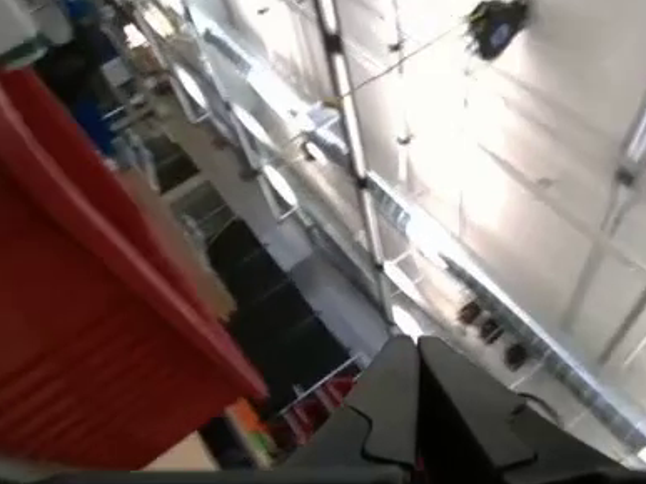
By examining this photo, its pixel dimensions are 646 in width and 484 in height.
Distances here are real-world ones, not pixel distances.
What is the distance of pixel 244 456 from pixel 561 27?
302.1 cm

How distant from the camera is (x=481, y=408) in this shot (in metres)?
0.071

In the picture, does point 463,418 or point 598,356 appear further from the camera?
point 598,356

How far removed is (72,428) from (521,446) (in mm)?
571

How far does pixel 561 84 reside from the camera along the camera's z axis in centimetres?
277.6

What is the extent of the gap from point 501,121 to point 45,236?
3.303 m

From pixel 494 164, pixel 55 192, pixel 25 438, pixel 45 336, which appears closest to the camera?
pixel 55 192

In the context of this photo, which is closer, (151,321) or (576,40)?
(151,321)

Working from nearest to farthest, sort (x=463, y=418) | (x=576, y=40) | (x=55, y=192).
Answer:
(x=463, y=418), (x=55, y=192), (x=576, y=40)

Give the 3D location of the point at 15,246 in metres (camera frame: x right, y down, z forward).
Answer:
(-0.181, 0.003, 0.337)

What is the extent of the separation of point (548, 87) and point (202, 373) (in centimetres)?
281.0

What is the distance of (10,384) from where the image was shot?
0.432 metres

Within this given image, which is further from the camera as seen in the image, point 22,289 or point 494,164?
point 494,164

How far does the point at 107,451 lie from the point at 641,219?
2985mm

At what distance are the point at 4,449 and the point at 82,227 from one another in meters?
0.296

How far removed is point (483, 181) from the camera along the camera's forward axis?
148.50 inches

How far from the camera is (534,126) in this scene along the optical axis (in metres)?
3.092

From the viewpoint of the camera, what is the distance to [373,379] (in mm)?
82

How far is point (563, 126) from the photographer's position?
9.546 feet

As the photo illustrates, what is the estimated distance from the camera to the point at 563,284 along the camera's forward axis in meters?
3.668

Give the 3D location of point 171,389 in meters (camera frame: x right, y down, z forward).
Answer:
(-0.164, 0.162, 0.599)

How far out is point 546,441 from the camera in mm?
61

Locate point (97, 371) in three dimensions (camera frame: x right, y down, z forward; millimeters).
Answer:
(-197, 114, 489)
